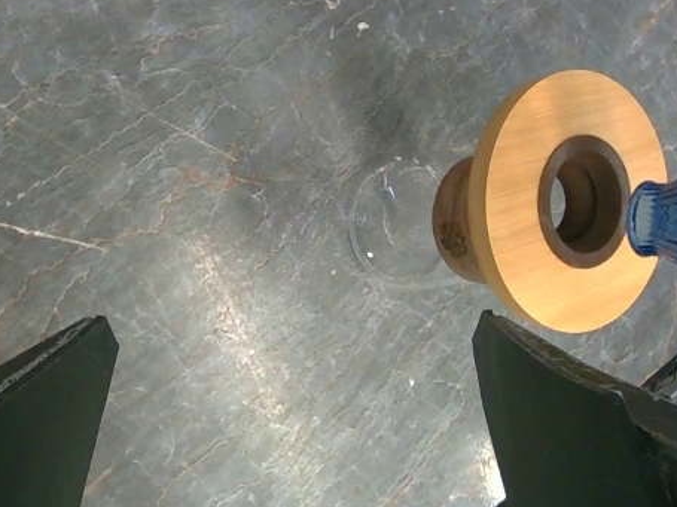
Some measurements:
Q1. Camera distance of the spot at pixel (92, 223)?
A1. The camera is 0.329 metres from the spot at pixel (92, 223).

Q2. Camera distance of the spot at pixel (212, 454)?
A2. The camera is 0.367 metres from the spot at pixel (212, 454).

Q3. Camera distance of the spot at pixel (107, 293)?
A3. The camera is 0.334 metres from the spot at pixel (107, 293).

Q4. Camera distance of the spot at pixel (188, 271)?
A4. The camera is 0.356 metres from the spot at pixel (188, 271).

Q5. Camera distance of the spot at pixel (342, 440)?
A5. The camera is 0.411 metres from the spot at pixel (342, 440).

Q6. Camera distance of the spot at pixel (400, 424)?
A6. The camera is 0.433 metres from the spot at pixel (400, 424).

